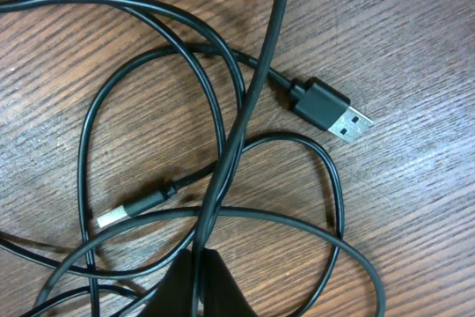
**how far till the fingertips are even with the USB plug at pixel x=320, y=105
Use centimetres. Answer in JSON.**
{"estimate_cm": 3.2}

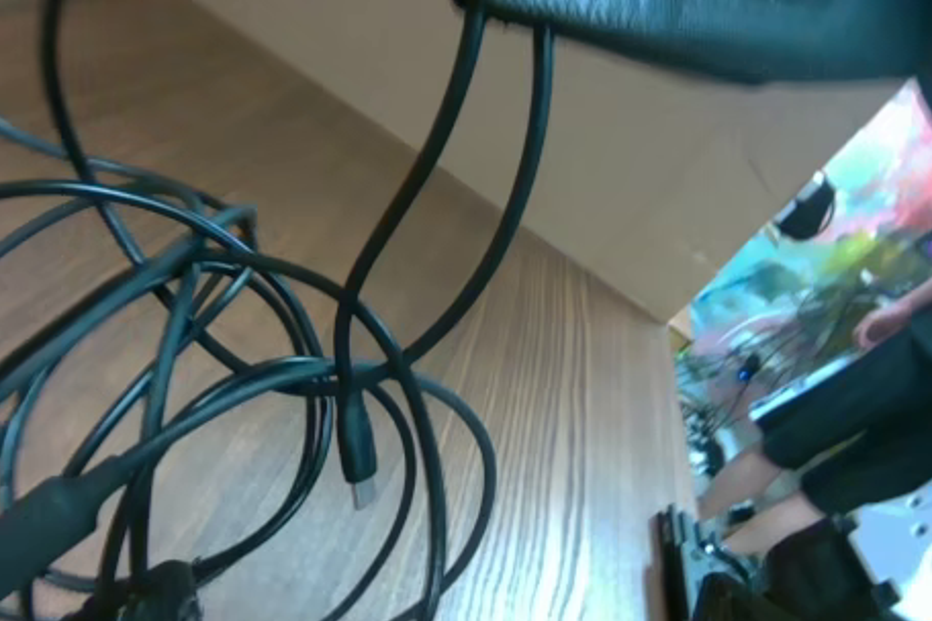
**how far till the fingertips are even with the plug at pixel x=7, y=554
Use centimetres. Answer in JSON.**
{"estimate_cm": 1.3}

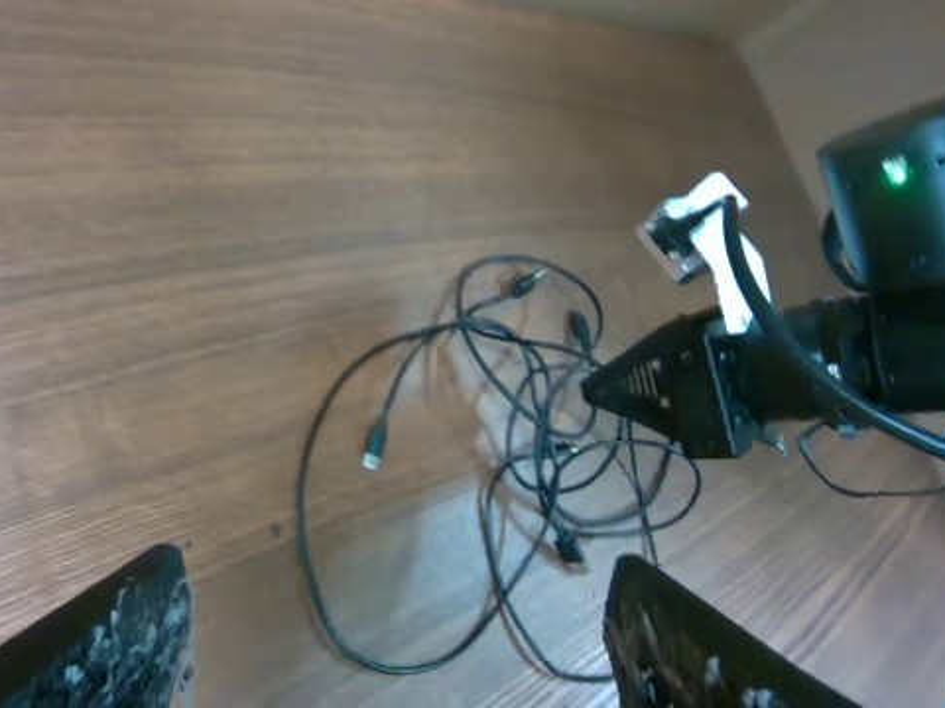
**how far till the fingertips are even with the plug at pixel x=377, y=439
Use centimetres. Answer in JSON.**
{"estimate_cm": 24.7}

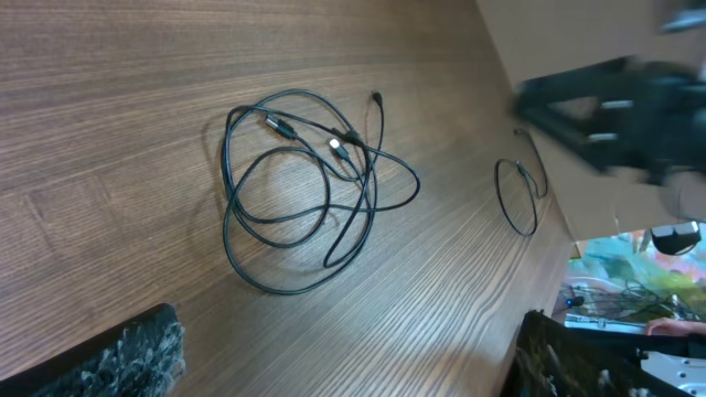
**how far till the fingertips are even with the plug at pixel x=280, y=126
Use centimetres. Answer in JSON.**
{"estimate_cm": 27.3}

